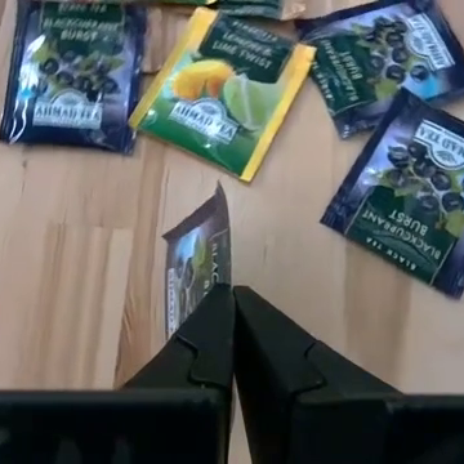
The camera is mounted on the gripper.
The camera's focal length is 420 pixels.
> A gripper sweeps horizontally across the image from the right edge to the left edge. Which does it pass first, the lemon tea sachet at column 215, row 102 or the dark tea sachet at column 72, row 97?
the lemon tea sachet
> Which direction, right or left as seen by the camera, moves the dark tea sachet at column 72, row 97 horizontally farther from the lemon tea sachet at column 215, row 102?
left
